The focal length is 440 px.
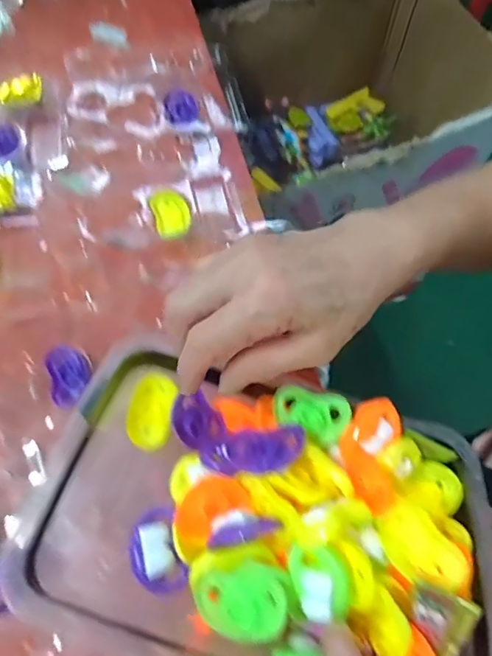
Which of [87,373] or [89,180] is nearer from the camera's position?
[87,373]

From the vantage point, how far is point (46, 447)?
1.089 feet

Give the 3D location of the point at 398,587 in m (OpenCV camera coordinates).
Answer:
(0.081, 0.138, 0.232)

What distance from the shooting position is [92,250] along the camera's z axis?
0.392 metres

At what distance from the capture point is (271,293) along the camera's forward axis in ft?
0.659

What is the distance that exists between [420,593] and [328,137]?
2.702 ft

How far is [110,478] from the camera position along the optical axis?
0.323 metres

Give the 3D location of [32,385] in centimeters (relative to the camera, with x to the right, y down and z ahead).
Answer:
(-17.0, 4.5, 34.7)

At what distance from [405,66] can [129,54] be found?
2.522 ft

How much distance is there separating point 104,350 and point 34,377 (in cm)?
5.7

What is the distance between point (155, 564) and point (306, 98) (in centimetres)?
107.5

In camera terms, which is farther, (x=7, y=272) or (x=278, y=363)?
(x=7, y=272)

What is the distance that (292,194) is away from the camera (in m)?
0.597

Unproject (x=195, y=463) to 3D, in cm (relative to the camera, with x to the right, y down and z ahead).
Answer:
(-3.1, 8.3, 26.9)

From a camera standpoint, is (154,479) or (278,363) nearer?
(278,363)

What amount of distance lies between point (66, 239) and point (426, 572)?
37.0 centimetres

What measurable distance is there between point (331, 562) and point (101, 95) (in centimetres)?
47.5

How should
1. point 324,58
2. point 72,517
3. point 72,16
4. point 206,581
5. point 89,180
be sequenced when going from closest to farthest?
point 206,581
point 72,517
point 89,180
point 72,16
point 324,58

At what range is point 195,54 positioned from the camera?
487 mm

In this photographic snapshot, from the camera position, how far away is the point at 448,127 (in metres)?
0.607

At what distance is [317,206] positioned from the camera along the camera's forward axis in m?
0.629

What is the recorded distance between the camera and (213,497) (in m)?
0.248

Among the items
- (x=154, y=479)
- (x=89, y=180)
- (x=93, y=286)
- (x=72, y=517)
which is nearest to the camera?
(x=72, y=517)
